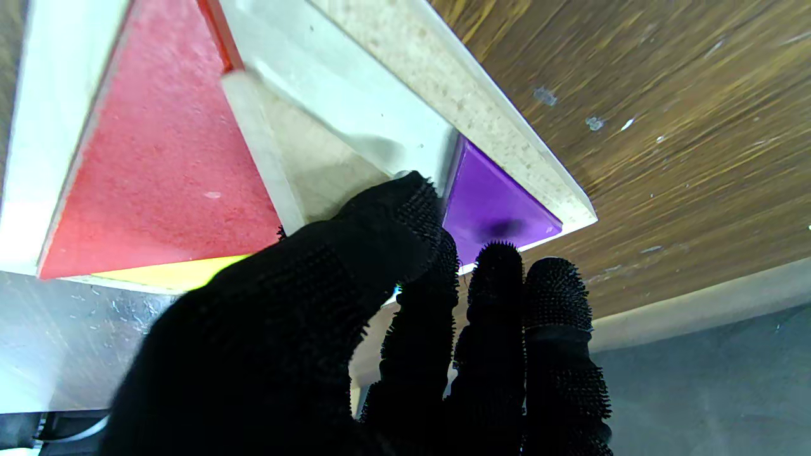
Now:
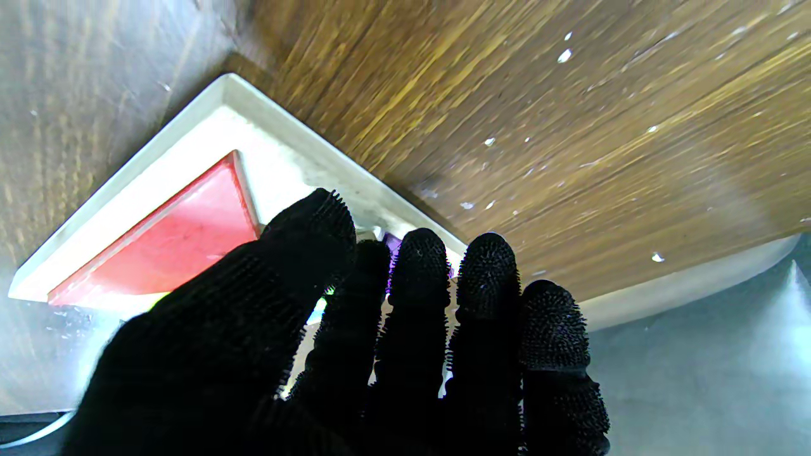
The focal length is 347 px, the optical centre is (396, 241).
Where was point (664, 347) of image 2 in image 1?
[805, 350]
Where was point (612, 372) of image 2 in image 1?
[730, 382]
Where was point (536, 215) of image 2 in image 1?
[687, 146]
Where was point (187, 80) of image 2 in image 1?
out of view
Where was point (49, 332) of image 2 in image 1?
[74, 321]
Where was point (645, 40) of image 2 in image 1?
out of view
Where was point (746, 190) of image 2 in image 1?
out of view
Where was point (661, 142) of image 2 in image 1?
out of view
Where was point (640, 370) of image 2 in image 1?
[770, 379]
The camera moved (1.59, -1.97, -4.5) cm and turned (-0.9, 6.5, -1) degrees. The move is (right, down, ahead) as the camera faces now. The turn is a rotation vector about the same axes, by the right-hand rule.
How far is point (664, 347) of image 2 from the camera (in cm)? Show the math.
In image 1: (805, 350)
Lens distortion: too large to triangulate
Depth: about 33.1 cm
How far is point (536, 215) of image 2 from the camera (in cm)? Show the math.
In image 1: (687, 146)
Lens distortion: small
Corrected for the turn = (687, 146) rotated by (0.9, -6.5, 1) degrees = (628, 153)
Disparity in x = 628 - 536 = 92 px
Pixels from centre = 628 - 396 = 232 px
Depth = (focal length * move right - pixels from centre * move ahead) / disparity = (347 * 1.59 - 232 * (-4.5)) / 92 = (551.73 - (-1044)) / 92 = 1595.73 / 92 = 17.3 cm
